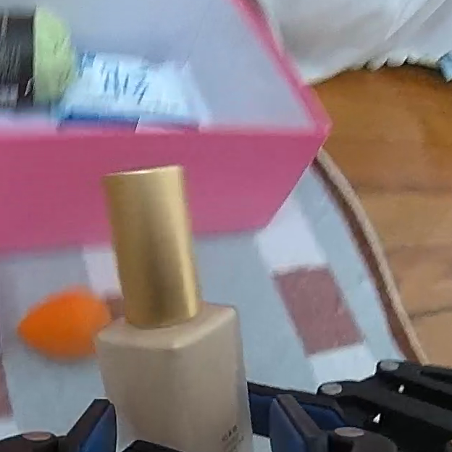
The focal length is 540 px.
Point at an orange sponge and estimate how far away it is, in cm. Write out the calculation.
Position in the image: (64, 319)
Endpoints: (46, 356), (82, 288)
Apparent size = √((82 - 46)² + (356 - 288)²) = 77 px
Physical size ≈ 4.5 cm
Depth = focal length · physical size / apparent size = 540 · 4.5 / 77 = 31.6 cm
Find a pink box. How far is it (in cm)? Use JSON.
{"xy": [68, 185], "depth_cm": 29.5}
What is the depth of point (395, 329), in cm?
41.0
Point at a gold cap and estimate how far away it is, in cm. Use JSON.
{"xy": [156, 253], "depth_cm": 15.4}
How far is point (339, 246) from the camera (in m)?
0.438
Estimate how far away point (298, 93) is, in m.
0.353
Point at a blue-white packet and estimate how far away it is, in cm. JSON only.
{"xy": [133, 95], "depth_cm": 42.8}
